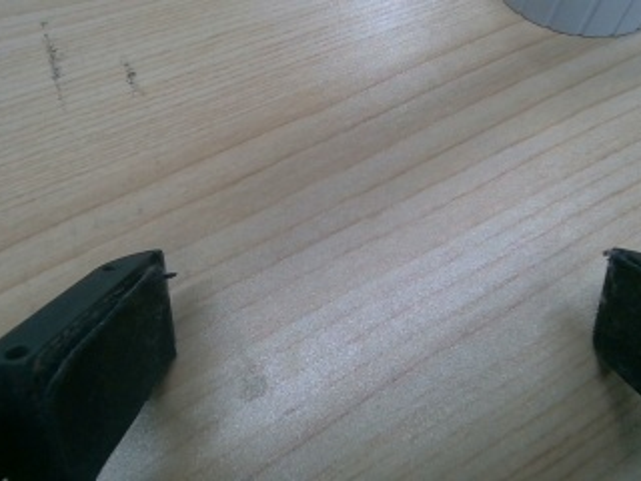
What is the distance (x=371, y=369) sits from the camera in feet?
0.303

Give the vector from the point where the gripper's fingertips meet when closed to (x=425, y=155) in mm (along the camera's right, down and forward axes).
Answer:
(15, -31, 4)

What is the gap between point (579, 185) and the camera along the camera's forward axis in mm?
111

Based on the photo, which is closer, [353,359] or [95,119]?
[353,359]

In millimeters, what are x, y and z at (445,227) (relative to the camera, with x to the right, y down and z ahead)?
(31, -3, 107)

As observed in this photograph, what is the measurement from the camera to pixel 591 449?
0.083 m

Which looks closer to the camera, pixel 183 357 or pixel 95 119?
pixel 183 357

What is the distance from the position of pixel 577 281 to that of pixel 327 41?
3.98 inches

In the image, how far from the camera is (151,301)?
0.255 ft

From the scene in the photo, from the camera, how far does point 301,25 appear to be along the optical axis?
5.59 inches

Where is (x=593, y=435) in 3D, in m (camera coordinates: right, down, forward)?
(0.055, 0.039, 0.085)

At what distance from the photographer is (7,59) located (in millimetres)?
139

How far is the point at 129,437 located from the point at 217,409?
1.8cm

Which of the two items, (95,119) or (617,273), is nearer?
(617,273)

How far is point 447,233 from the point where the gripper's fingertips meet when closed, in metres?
0.021

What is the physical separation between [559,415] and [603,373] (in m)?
0.014

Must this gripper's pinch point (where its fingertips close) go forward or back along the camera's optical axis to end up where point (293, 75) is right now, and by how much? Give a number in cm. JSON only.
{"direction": "forward", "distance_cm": 1.9}

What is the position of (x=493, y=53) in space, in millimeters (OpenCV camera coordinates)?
(54, -58, 133)

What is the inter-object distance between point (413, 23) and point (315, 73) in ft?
0.127

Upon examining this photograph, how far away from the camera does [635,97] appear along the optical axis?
12.3 cm

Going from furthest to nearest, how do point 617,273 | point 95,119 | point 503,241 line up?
point 95,119
point 503,241
point 617,273

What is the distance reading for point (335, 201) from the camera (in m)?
0.111

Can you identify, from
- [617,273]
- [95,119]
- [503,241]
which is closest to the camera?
[617,273]

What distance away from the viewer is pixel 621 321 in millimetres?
77

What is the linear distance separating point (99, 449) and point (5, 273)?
0.209 ft

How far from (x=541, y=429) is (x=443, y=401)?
0.066ft

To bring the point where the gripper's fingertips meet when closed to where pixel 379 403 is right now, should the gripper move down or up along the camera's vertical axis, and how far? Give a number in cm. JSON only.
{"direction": "down", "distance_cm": 2.6}
